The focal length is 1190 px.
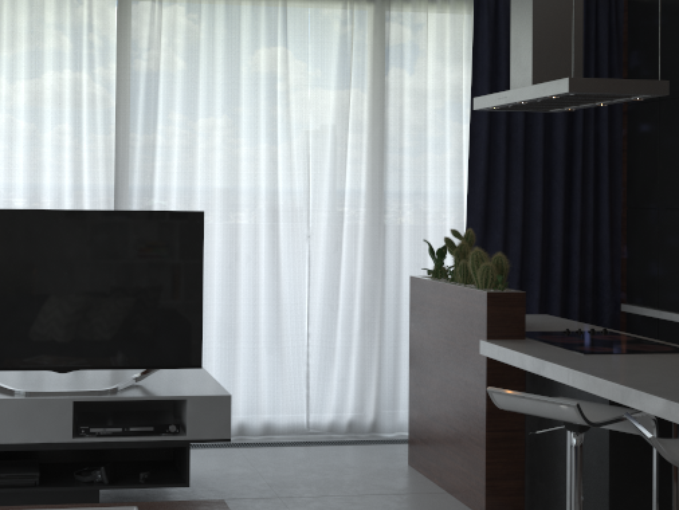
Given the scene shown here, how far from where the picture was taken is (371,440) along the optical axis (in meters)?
6.77

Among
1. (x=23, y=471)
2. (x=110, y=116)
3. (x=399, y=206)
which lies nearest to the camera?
(x=23, y=471)

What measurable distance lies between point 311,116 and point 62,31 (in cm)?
148

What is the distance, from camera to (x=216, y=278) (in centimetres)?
668

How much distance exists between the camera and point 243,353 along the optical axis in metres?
6.73

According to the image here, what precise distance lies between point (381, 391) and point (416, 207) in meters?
1.07

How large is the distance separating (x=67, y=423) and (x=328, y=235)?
230cm

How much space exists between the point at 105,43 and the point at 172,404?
2130 mm

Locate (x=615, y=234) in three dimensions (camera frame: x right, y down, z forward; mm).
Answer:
(1622, -131, 7210)

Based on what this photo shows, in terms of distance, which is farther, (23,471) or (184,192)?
(184,192)

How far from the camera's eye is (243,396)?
674 centimetres

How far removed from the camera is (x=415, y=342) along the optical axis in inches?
240

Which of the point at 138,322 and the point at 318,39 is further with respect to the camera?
the point at 318,39

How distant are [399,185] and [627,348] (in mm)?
2214

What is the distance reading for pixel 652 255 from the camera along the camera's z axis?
6.86 metres

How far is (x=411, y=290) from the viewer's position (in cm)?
614

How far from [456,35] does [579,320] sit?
1801mm

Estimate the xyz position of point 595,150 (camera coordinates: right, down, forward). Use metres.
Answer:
(1.51, -0.62, 7.19)

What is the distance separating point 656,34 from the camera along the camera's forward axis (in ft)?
22.2

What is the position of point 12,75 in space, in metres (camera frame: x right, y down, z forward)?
(-1.78, -0.98, 6.30)

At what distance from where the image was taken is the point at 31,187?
6338 millimetres

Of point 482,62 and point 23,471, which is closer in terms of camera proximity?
point 23,471

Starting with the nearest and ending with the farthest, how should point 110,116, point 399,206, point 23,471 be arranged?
point 23,471
point 110,116
point 399,206
